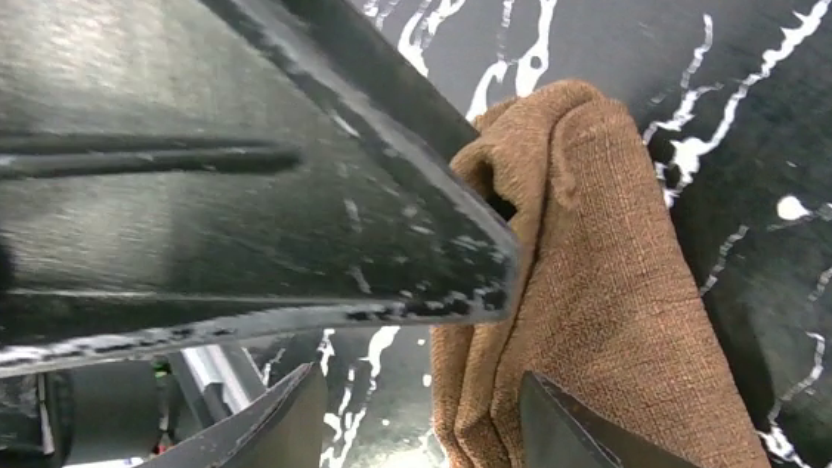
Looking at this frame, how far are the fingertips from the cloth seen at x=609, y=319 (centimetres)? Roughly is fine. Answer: 5 centimeters
